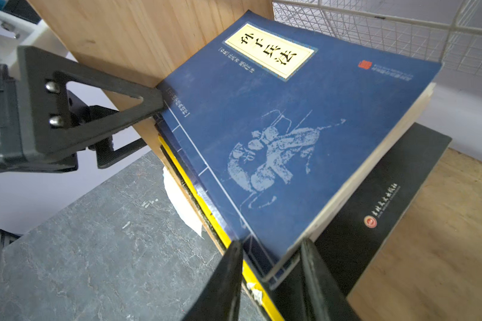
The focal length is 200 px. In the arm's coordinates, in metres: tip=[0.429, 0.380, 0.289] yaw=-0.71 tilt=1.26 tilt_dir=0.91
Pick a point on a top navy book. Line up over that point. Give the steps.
Top navy book: at (291, 137)
Going straight down, the gripper lands at: (267, 250)
Gap right in the image ≈ 0.017 m
Gap up in the image ≈ 0.050 m
Image right, in the arm's axes = (cos(yaw), sin(yaw)) = (cos(-0.71), sin(-0.71)) = (0.758, -0.652)
Image up, in the arm's axes = (-sin(yaw), cos(yaw)) = (0.652, 0.758)
Move = gap right × image right + gap up × image up = 0.017 × (0.758, -0.652) + 0.050 × (0.652, 0.758) = (0.045, 0.027) m
Goal = tip + move = (0.429, 0.380) + (0.045, 0.027) = (0.474, 0.407) m
Distance to move = √(0.045² + 0.027²) = 0.052 m
Already lined up (within 0.02 m)? 0.052 ≥ 0.02, so no
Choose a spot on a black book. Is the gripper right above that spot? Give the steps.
Black book: at (398, 180)
Going straight down, the gripper lands at: (267, 250)
Gap right in the image ≈ 0.079 m
Gap up in the image ≈ 0.037 m
Image right, in the arm's axes = (cos(yaw), sin(yaw)) = (cos(-0.71), sin(-0.71)) = (0.758, -0.652)
Image up, in the arm's axes = (-sin(yaw), cos(yaw)) = (0.652, 0.758)
Move = gap right × image right + gap up × image up = 0.079 × (0.758, -0.652) + 0.037 × (0.652, 0.758) = (0.084, -0.023) m
Goal = tip + move = (0.429, 0.380) + (0.084, -0.023) = (0.513, 0.357) m
Distance to move = √(0.084² + (-0.023)²) = 0.087 m
Lined up (within 0.02 m)? 0.087 ≥ 0.02, so no
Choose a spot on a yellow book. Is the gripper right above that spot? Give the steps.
Yellow book: at (201, 202)
Going straight down, the gripper lands at: (267, 250)
Gap right in the image ≈ -0.060 m
Gap up in the image ≈ 0.048 m
Image right, in the arm's axes = (cos(yaw), sin(yaw)) = (cos(-0.71), sin(-0.71)) = (0.758, -0.652)
Image up, in the arm's axes = (-sin(yaw), cos(yaw)) = (0.652, 0.758)
Move = gap right × image right + gap up × image up = -0.060 × (0.758, -0.652) + 0.048 × (0.652, 0.758) = (-0.014, 0.076) m
Goal = tip + move = (0.429, 0.380) + (-0.014, 0.076) = (0.415, 0.456) m
Distance to move = √((-0.014)² + 0.076²) = 0.077 m
Lined up (within 0.02 m)? 0.077 ≥ 0.02, so no
